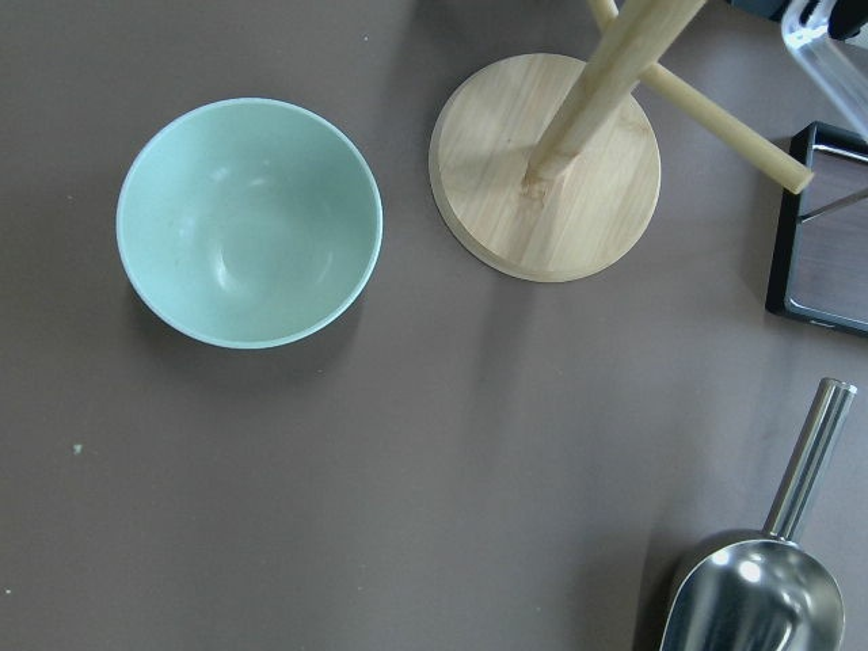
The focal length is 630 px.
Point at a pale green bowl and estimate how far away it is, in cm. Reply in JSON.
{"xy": [248, 223], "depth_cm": 37.0}
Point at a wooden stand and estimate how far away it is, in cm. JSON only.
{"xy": [544, 166], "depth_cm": 37.8}
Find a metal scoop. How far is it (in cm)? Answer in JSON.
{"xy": [761, 598], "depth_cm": 34.8}
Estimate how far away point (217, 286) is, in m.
0.36
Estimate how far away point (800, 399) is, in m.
0.41
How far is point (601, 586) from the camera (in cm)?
37.4
